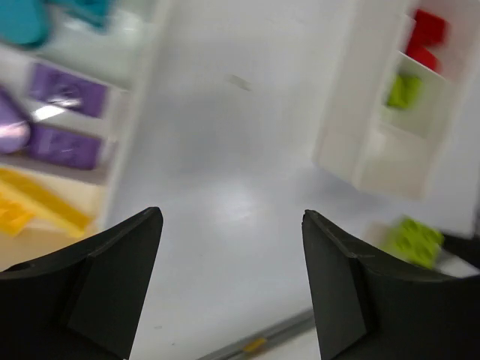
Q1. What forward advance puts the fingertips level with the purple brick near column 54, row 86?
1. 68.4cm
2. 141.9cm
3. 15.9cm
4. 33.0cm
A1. 3. 15.9cm

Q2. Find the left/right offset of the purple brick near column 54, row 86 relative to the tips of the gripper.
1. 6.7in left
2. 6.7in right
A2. 1. 6.7in left

